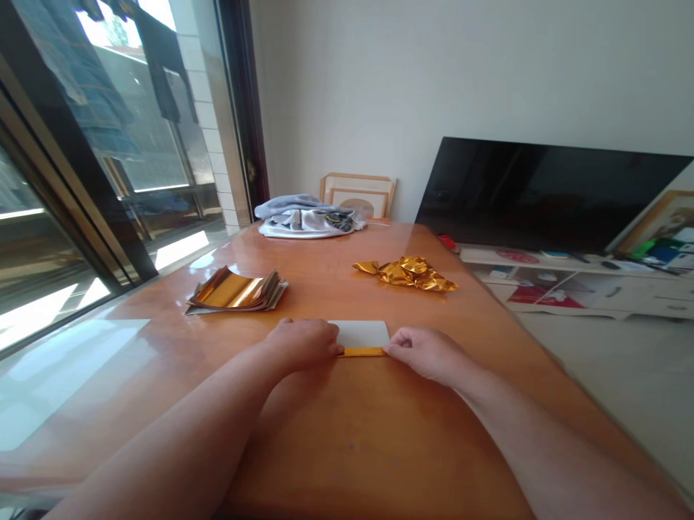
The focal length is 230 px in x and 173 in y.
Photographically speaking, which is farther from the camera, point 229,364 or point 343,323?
point 343,323

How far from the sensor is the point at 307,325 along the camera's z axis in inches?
12.11

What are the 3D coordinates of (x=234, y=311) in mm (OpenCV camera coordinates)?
(-213, 130, 429)

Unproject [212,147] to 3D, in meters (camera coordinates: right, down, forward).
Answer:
(-0.714, -0.791, 1.253)

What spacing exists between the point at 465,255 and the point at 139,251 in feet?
5.053

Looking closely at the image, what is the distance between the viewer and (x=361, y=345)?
0.367 m

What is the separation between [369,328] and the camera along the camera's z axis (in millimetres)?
399

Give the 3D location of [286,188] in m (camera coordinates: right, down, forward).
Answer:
(-0.407, -0.638, 1.580)

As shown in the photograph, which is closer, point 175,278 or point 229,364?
point 229,364

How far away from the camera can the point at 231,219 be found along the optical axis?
1539mm

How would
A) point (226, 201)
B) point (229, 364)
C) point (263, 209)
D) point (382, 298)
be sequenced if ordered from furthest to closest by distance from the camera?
1. point (226, 201)
2. point (263, 209)
3. point (382, 298)
4. point (229, 364)

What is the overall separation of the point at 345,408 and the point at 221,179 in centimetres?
159.8

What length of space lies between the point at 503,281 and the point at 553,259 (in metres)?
0.372

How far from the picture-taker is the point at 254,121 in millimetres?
1187

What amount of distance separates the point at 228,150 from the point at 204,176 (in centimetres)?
211.3

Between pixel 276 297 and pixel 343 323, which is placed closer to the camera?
pixel 343 323

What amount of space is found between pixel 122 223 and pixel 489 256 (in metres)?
1.713

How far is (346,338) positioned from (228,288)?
256 millimetres

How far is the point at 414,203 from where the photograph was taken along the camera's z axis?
144.3 cm

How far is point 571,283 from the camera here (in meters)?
1.636

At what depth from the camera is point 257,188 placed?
1.350 metres

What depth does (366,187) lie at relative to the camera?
1574mm

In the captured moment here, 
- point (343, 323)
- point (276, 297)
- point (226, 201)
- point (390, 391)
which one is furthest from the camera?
point (226, 201)
